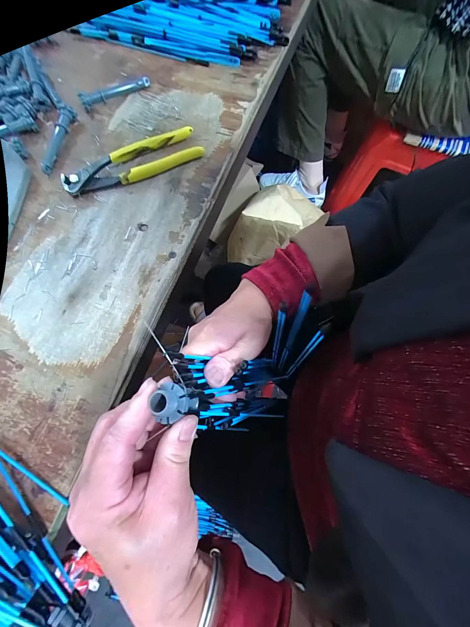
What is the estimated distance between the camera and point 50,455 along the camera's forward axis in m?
0.23

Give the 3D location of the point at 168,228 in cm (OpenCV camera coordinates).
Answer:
(-7.4, -9.6, 30.4)

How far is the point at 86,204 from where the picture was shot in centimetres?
31.9

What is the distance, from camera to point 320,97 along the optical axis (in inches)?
30.87

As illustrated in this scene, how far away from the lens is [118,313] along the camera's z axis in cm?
27.5

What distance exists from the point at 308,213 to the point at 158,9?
0.62 metres

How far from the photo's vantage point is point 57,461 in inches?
9.19

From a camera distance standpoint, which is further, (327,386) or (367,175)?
(367,175)

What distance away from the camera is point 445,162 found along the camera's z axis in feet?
0.79

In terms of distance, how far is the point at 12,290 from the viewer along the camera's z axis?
0.29m

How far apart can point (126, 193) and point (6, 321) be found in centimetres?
19.1

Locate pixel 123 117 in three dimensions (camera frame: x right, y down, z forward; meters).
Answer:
(-0.154, -0.270, 0.372)

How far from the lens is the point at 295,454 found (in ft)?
1.05

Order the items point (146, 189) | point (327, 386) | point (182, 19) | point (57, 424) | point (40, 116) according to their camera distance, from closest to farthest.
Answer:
point (57, 424), point (327, 386), point (146, 189), point (40, 116), point (182, 19)

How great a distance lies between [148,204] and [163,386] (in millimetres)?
237

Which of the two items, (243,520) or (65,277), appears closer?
(65,277)

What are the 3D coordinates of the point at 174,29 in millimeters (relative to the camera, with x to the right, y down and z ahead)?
(-91, -428, 407)

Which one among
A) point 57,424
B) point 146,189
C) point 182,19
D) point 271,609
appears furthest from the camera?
point 182,19

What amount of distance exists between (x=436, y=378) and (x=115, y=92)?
50.1 cm

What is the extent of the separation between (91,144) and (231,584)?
1.547ft

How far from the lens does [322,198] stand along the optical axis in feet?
3.17

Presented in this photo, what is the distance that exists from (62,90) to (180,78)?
0.592 feet
